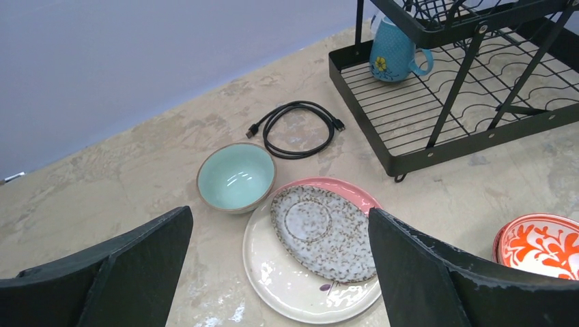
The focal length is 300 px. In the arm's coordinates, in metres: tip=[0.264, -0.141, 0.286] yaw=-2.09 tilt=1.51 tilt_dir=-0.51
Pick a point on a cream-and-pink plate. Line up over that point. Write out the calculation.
Cream-and-pink plate: at (314, 300)
Where the gripper would land: (316, 321)
Error right in the image ~ 0.000 m
Error up in the image ~ 0.023 m
Image right, in the arm's axes = (cos(yaw), sin(yaw)) = (cos(-2.09), sin(-2.09)) = (-0.496, -0.868)
Image up, in the arm's axes = (-sin(yaw), cos(yaw)) = (0.868, -0.496)
Move = error right * image right + error up * image up = 0.000 * (-0.496, -0.868) + 0.023 * (0.868, -0.496) = (0.020, -0.011) m
Goal = tip + move = (0.264, -0.141) + (0.020, -0.011) = (0.284, -0.152) m
Distance to move = sqrt(0.020**2 + (-0.011)**2) = 0.023 m
Lined up before moving (within 0.02 m)? 0.023 >= 0.02, so no
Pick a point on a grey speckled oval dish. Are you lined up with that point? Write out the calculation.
Grey speckled oval dish: at (320, 224)
Where the gripper would land: (316, 321)
Error right in the image ~ 0.013 m
Error up in the image ~ 0.122 m
Image right, in the arm's axes = (cos(yaw), sin(yaw)) = (cos(-2.09), sin(-2.09)) = (-0.496, -0.868)
Image up, in the arm's axes = (-sin(yaw), cos(yaw)) = (0.868, -0.496)
Move = error right * image right + error up * image up = 0.013 * (-0.496, -0.868) + 0.122 * (0.868, -0.496) = (0.099, -0.072) m
Goal = tip + move = (0.264, -0.141) + (0.099, -0.072) = (0.363, -0.213) m
Distance to move = sqrt(0.099**2 + (-0.072)**2) = 0.122 m
Lined up (within 0.02 m)? 0.122 >= 0.02, so no
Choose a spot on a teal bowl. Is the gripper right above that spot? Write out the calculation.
Teal bowl: at (235, 175)
Where the gripper would land: (316, 321)
Error right in the image ~ -0.116 m
Error up in the image ~ 0.205 m
Image right, in the arm's axes = (cos(yaw), sin(yaw)) = (cos(-2.09), sin(-2.09)) = (-0.496, -0.868)
Image up, in the arm's axes = (-sin(yaw), cos(yaw)) = (0.868, -0.496)
Move = error right * image right + error up * image up = -0.116 * (-0.496, -0.868) + 0.205 * (0.868, -0.496) = (0.235, -0.001) m
Goal = tip + move = (0.264, -0.141) + (0.235, -0.001) = (0.499, -0.142) m
Distance to move = sqrt(0.235**2 + (-0.001)**2) = 0.235 m
Lined up (within 0.02 m)? 0.235 >= 0.02, so no
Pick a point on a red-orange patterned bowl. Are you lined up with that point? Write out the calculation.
Red-orange patterned bowl: at (539, 238)
Where the gripper would land: (316, 321)
Error right in the image ~ 0.275 m
Error up in the image ~ 0.075 m
Image right, in the arm's axes = (cos(yaw), sin(yaw)) = (cos(-2.09), sin(-2.09)) = (-0.496, -0.868)
Image up, in the arm's axes = (-sin(yaw), cos(yaw)) = (0.868, -0.496)
Move = error right * image right + error up * image up = 0.275 * (-0.496, -0.868) + 0.075 * (0.868, -0.496) = (-0.071, -0.276) m
Goal = tip + move = (0.264, -0.141) + (-0.071, -0.276) = (0.193, -0.417) m
Distance to move = sqrt((-0.071)**2 + (-0.276)**2) = 0.285 m
Lined up (within 0.02 m)? 0.285 >= 0.02, so no
